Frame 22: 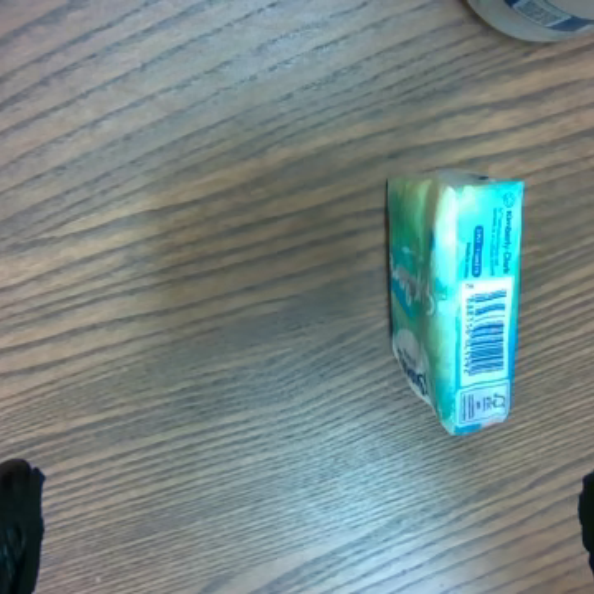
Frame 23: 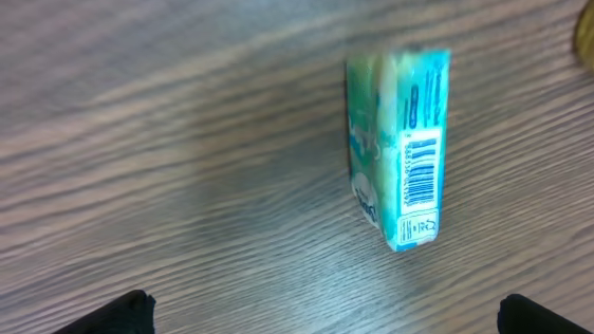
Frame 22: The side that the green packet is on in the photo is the right.
